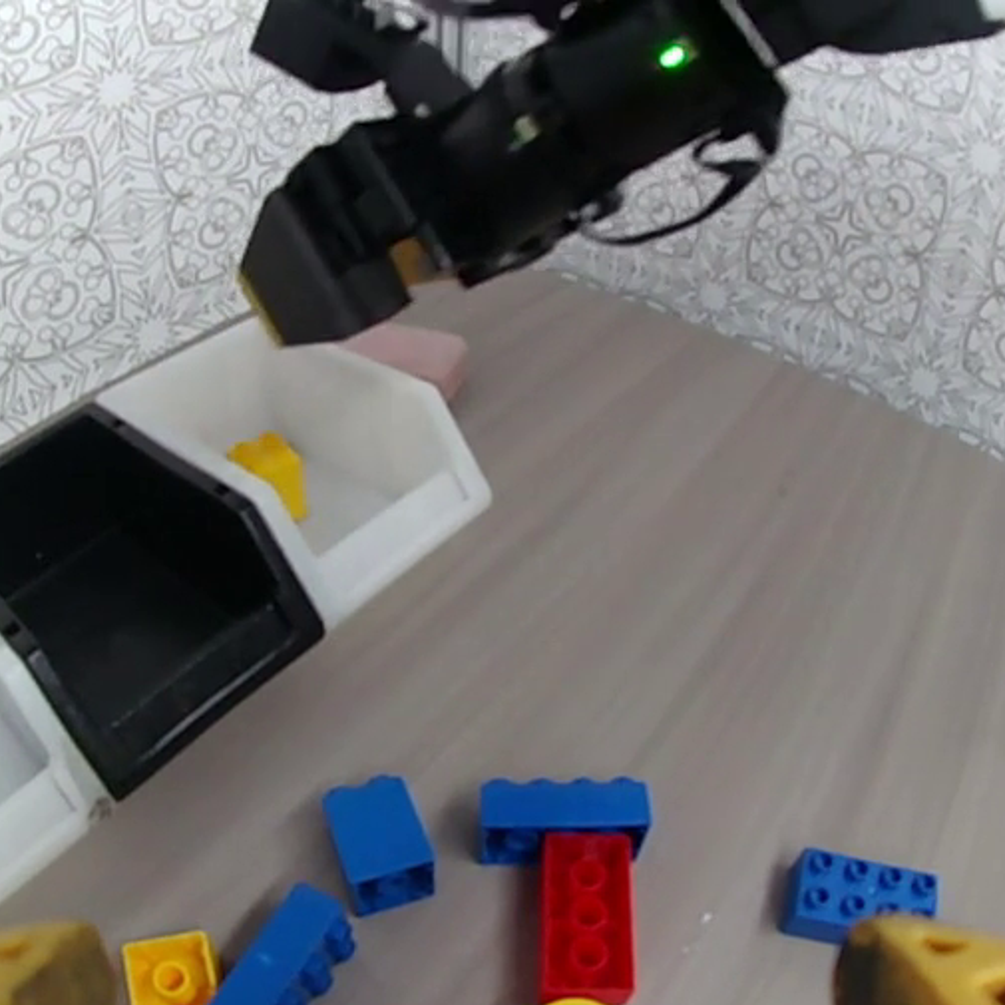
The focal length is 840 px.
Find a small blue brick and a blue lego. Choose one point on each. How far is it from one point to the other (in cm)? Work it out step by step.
Small blue brick: pixel (381, 842), depth: about 28.3 cm
Blue lego: pixel (259, 1002), depth: about 23.7 cm
Gap in the image plane: about 5.8 cm
Depth gap = 28.3 - 23.7 = 4.6 cm
Straight-line distance = sqrt(gap in the image plane^2 + depth gap^2) = sqrt(5.8^2 + 4.6^2) = 7.4 cm
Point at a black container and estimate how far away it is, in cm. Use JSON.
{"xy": [132, 578], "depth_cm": 41.9}
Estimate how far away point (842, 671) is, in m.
0.383
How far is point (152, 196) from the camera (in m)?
0.558
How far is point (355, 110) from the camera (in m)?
0.676
